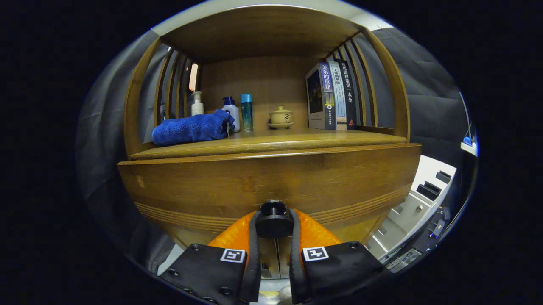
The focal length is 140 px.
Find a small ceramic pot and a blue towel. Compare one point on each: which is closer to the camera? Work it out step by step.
Small ceramic pot: at (281, 115), depth ≈ 41.9 cm
Blue towel: at (202, 127), depth ≈ 22.5 cm
Comparison: 22.5 < 41.9
Closer to the camera: blue towel
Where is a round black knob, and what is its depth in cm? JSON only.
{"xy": [274, 225], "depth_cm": 11.0}
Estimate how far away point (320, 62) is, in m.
0.297
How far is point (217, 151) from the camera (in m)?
0.154
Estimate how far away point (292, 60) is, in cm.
43.3
